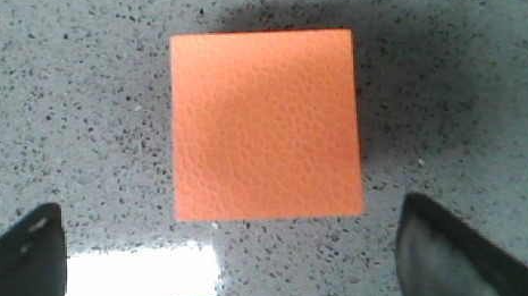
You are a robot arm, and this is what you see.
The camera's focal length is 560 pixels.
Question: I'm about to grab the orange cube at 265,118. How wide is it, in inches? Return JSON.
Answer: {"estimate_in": 2.3}

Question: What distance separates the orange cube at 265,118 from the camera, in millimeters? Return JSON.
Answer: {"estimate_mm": 181}

